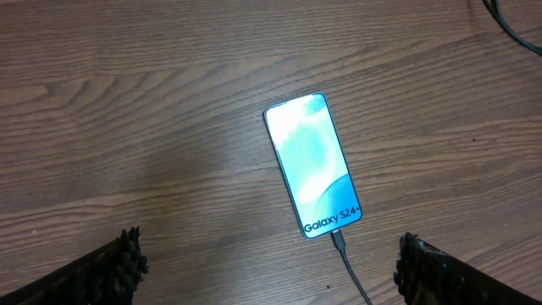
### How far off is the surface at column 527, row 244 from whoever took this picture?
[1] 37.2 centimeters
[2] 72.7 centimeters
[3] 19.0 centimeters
1

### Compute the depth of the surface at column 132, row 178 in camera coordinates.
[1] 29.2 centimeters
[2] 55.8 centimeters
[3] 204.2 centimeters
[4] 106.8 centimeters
1

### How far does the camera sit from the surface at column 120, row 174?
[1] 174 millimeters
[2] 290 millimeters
2

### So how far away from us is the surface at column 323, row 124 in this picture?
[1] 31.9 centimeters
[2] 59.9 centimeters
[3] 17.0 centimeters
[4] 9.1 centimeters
1

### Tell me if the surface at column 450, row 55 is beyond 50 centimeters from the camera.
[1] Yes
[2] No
2

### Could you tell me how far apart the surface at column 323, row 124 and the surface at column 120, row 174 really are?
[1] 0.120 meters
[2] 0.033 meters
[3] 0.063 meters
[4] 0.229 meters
4

